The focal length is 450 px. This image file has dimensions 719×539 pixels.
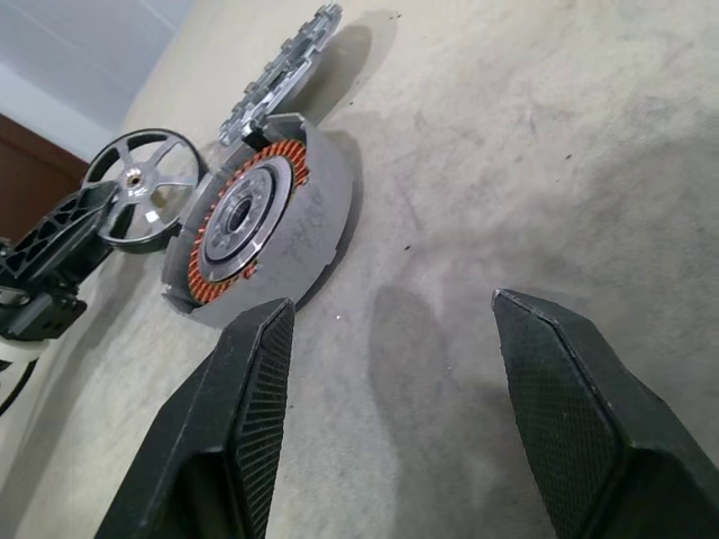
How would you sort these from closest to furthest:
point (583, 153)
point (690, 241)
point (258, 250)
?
point (690, 241) < point (583, 153) < point (258, 250)

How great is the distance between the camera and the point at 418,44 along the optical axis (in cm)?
19.3

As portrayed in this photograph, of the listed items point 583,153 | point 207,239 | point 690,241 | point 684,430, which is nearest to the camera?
point 684,430

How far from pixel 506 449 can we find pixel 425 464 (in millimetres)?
21

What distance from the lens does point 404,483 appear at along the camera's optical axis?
0.109 meters

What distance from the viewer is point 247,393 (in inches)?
2.64

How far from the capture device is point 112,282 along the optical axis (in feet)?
1.110

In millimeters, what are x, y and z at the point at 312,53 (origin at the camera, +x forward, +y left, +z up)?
(190, 18, 94)

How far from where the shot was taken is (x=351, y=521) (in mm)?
115

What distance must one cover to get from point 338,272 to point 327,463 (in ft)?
0.215

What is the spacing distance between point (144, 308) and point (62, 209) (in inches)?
3.06

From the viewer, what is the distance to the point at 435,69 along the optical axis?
0.579 ft

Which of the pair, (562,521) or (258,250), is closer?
(562,521)

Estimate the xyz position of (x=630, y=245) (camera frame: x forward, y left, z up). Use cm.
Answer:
(9.7, -6.1, 0.6)

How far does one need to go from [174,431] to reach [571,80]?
136 mm

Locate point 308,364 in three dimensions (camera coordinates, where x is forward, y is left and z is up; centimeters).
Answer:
(15.2, 1.6, -3.2)

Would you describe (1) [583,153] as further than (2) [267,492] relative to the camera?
Yes

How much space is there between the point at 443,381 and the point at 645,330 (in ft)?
0.154

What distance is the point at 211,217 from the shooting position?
20.7 cm

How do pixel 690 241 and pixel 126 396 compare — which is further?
pixel 126 396

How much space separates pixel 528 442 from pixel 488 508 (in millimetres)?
20

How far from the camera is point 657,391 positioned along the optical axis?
0.080m

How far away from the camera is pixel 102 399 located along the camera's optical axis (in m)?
0.253
